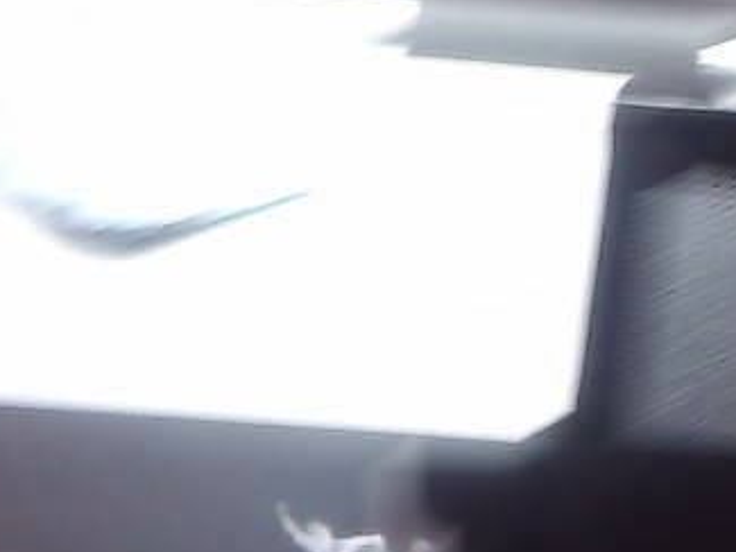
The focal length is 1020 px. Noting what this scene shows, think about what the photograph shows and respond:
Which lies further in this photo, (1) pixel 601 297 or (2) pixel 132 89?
(2) pixel 132 89

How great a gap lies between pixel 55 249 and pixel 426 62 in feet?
1.614

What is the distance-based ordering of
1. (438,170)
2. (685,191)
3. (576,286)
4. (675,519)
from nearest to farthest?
(685,191), (675,519), (576,286), (438,170)

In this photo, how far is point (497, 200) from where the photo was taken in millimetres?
810

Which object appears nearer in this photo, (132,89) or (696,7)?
(132,89)

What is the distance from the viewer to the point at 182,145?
2.631ft

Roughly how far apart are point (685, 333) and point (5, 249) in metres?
0.479

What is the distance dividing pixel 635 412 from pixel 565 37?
0.765m

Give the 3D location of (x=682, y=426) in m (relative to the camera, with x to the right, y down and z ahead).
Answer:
(0.155, 0.075, 0.503)

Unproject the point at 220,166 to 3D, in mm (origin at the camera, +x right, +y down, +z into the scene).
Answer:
(-111, -84, 795)

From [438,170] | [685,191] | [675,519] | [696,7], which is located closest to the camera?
[685,191]

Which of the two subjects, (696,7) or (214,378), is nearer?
(214,378)

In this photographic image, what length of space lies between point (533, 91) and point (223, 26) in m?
0.385

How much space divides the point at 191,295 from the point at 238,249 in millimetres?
63

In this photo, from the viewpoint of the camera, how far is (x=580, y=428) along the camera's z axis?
1.683 feet

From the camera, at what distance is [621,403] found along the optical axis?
19.66 inches

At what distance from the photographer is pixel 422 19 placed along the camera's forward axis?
119.4 cm

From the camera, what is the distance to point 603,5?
3.909 ft

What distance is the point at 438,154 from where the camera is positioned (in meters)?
0.884

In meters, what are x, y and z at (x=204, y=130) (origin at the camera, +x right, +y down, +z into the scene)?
(-0.128, -0.116, 0.825)

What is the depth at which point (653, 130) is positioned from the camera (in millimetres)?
393

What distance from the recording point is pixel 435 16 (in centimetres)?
119.3

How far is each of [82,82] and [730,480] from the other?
620mm
